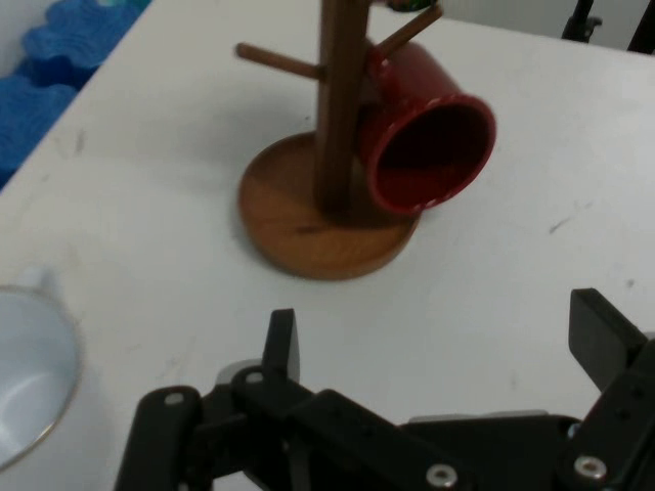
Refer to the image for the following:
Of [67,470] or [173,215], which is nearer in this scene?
[67,470]

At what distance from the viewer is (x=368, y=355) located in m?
0.425

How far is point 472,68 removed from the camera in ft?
2.054

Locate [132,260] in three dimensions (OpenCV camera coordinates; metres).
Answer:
(-0.145, 0.012, 0.462)

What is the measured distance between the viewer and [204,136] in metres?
0.546

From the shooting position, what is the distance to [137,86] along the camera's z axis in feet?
1.910

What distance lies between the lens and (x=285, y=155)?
0.517 meters

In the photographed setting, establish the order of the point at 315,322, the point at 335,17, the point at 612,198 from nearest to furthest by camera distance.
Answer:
the point at 335,17 → the point at 315,322 → the point at 612,198

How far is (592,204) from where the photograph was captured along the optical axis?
520mm

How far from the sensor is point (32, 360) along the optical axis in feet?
1.288

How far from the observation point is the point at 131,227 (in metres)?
0.481

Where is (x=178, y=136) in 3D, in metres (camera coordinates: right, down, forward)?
(-0.131, -0.095, 0.545)

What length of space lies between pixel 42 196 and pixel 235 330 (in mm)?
200

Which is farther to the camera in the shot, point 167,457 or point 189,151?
point 189,151

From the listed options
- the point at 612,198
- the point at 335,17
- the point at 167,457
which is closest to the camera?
the point at 167,457

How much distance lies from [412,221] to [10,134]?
38.2 centimetres

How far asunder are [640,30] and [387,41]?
86.0 cm

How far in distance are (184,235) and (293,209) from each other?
0.086 metres

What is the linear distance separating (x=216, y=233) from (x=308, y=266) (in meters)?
0.082

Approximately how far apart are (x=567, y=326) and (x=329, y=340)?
17.1cm

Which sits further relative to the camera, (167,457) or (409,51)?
(409,51)

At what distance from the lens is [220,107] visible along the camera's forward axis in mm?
571

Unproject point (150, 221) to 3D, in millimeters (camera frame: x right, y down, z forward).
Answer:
(-139, -18, 486)
